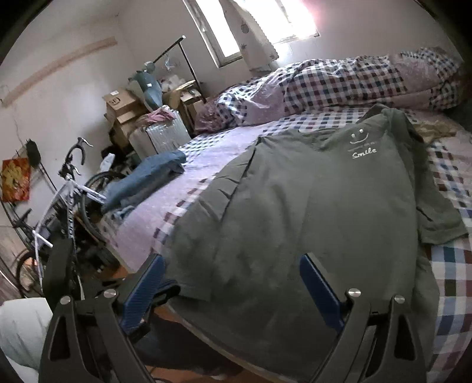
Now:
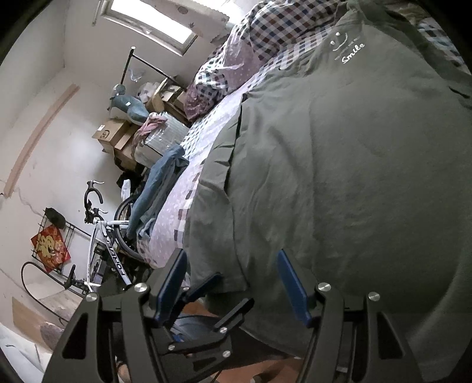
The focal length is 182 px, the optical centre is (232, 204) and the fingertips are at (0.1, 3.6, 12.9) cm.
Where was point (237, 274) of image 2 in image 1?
[207, 287]
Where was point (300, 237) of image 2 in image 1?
[277, 273]
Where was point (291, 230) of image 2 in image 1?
[272, 267]
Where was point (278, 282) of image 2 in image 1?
[248, 301]
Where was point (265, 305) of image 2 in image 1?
[229, 316]
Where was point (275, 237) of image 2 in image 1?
[257, 268]
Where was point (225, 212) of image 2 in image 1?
[214, 237]
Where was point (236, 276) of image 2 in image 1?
[205, 288]
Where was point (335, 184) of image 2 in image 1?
[312, 248]
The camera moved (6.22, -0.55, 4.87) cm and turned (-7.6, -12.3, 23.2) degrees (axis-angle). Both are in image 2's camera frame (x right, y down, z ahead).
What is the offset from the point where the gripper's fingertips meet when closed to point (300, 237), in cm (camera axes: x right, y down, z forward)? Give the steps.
In image 1: (277, 273)
Lens distortion: too large to triangulate
Estimated depth ≈ 14.8 cm
Right of the camera ≈ 5.8 cm
Down from the camera ≈ 2.8 cm
From the fingertips = (right, down, depth) − fingertips = (5.8, 2.8, 14.8) − (0.1, 3.6, 12.9) = (5.7, -0.8, 1.9) cm
Between the fingers? no
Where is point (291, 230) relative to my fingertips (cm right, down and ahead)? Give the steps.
In image 1: (272, 267)
Lens distortion: small
Corrected for the turn = (272, 267) rotated by (7.6, 12.3, -23.2) degrees = (331, 216)
Shift in x = 331 − 291 = 40 px
Pixels from centre = 331 − 232 = 99 px
Depth = (focal length × move right − pixels from centre × move ahead) ÷ shift = (182 × 6.22 − 99 × 4.87) ÷ 40 = (1132.04 − 482.13) ÷ 40 = 649.91 ÷ 40 = 16.2 cm
Right of the camera ≈ 5.5 cm
Down from the camera ≈ 2.4 cm
From the fingertips = (right, down, depth) − fingertips = (5.5, 2.4, 16.2) − (0.1, 3.6, 12.9) = (5.4, -1.2, 3.3) cm
Between the fingers? no
